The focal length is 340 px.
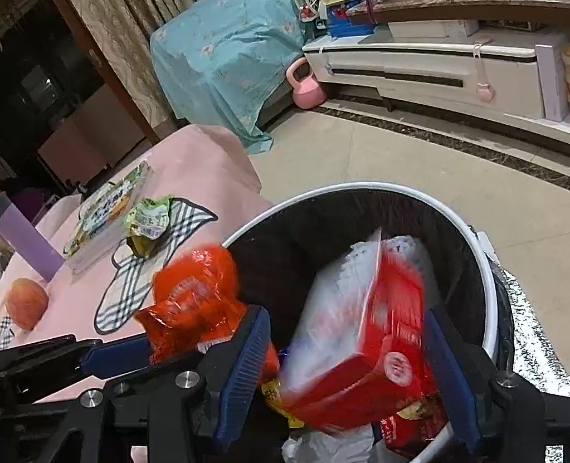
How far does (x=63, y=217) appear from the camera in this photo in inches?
70.95

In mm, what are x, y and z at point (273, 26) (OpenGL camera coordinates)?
(-92, 987, -1454)

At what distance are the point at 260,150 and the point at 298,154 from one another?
28.2 centimetres

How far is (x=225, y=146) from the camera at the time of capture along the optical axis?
26.95 inches

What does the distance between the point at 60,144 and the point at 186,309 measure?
4.111 meters

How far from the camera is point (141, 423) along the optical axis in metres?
0.071

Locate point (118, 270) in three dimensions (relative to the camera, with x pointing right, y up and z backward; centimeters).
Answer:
(-21.3, -4.9, -40.0)

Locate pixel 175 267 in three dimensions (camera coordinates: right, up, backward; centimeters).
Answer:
(-6.2, -2.0, -18.6)

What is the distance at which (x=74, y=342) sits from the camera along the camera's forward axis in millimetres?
163

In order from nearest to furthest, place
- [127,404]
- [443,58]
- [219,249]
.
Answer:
[127,404], [219,249], [443,58]

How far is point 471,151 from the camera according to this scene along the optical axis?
895mm

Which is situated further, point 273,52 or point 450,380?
point 273,52

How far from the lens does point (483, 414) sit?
6.0cm

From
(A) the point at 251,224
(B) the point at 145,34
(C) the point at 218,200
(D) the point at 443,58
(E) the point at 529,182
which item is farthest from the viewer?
(B) the point at 145,34

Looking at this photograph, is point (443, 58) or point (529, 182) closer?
point (529, 182)

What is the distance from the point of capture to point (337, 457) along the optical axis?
204mm

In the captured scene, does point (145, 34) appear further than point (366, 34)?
Yes

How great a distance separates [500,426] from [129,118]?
4096mm

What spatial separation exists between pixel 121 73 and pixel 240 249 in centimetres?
240.4

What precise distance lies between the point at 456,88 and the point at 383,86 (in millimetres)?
373

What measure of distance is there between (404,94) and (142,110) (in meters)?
1.901

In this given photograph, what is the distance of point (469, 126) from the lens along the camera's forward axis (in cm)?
96.6

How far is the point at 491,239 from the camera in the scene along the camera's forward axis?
0.683 meters
